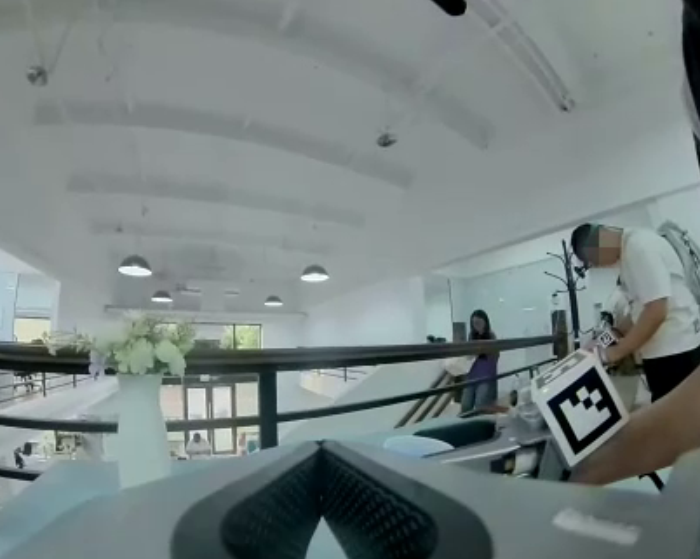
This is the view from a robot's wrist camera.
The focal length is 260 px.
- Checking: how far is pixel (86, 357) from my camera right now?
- Looks like 0.49m.
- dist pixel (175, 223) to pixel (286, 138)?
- About 2.78m.
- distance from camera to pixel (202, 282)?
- The depth is 5.70m.
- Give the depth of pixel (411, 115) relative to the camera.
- 3.10m, roughly.
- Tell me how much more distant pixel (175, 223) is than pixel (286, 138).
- It's 1.00m farther away.
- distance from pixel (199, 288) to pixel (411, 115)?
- About 5.51m, straight-line.
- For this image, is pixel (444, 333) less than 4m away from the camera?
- No.
